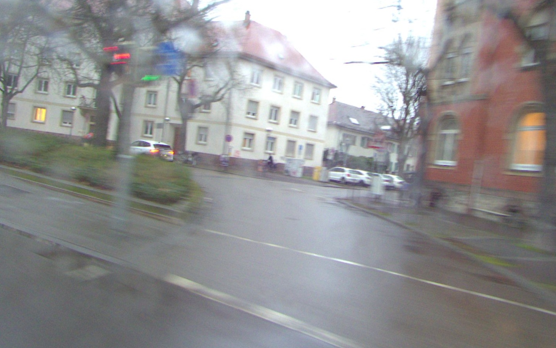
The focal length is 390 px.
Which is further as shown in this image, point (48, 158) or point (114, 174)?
point (48, 158)

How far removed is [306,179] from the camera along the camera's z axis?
115 ft

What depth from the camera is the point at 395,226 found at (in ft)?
38.2

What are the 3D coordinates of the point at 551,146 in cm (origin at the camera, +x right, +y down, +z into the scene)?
(676, -66, 910)

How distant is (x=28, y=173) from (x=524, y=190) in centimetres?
1670

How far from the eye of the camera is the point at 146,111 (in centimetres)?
4093

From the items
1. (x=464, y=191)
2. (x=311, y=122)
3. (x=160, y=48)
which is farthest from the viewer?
(x=311, y=122)

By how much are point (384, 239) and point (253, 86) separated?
3006 cm

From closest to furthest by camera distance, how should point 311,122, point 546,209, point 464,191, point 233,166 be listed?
point 546,209 < point 464,191 < point 233,166 < point 311,122

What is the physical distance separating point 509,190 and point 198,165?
2349 centimetres

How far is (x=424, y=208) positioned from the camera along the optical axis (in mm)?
18495

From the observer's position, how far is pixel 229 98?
3657cm

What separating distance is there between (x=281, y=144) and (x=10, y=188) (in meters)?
31.0

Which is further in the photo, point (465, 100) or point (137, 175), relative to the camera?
point (465, 100)

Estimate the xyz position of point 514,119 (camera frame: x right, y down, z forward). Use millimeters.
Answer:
(9630, -2135, 15030)

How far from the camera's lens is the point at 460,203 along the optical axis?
679 inches

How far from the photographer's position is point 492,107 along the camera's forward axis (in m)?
16.3

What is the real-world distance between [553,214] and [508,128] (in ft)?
24.3

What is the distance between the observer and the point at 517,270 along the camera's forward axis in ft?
23.2

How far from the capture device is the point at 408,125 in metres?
49.5

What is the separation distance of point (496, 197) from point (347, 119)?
39.4 metres

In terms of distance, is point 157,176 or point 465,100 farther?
point 465,100

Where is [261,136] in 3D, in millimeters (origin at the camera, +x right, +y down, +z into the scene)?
(-1613, -3611, 38425)
